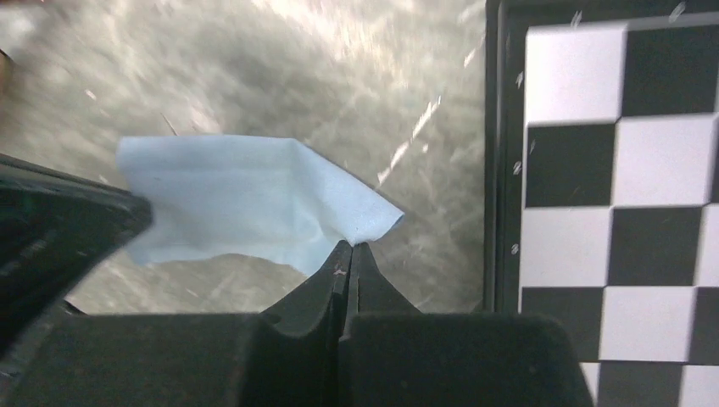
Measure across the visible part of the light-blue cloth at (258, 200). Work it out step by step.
Actual size ≈ 5.7 cm
Endpoints: (255, 256), (263, 137)
Size in pixels = √((263 − 255)² + (256 − 137)²) = 119 px
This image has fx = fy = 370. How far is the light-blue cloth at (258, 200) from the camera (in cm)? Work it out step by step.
Depth = focal length × actual size ÷ size in pixels = 370 × 5.7 ÷ 119 = 17.7 cm
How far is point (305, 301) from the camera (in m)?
0.084
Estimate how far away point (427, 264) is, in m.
0.188
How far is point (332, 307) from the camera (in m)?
0.082
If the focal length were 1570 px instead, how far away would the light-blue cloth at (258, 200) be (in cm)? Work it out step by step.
Depth = focal length × actual size ÷ size in pixels = 1570 × 5.7 ÷ 119 = 75.2 cm
